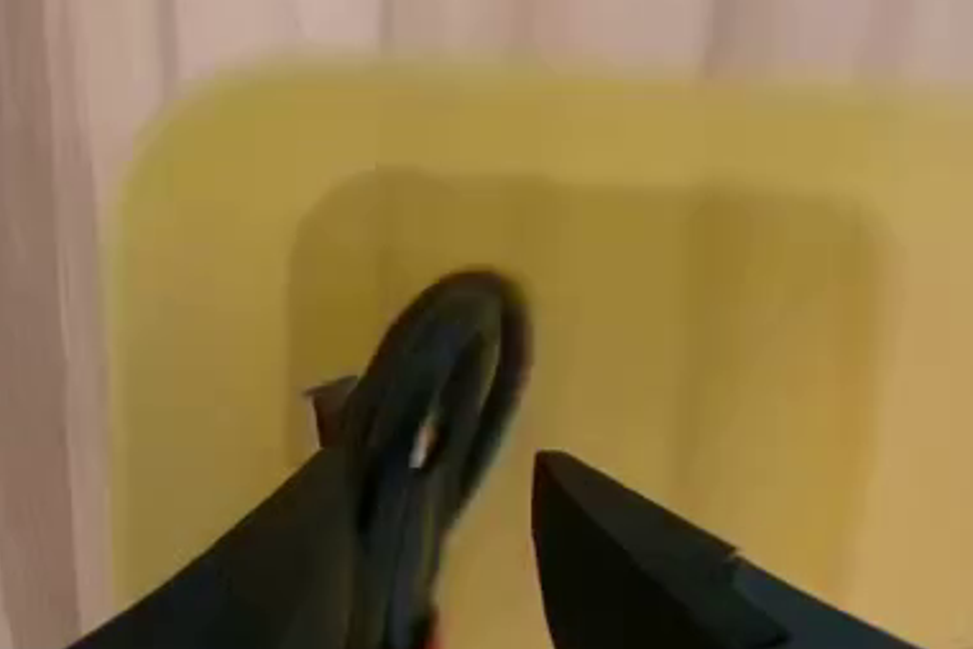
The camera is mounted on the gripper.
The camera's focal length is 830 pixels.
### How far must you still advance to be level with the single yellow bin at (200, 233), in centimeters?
Around 6.5 cm forward.

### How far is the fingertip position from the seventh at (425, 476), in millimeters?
The fingertips are 6 mm from the seventh at (425, 476).

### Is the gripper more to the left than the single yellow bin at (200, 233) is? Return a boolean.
false

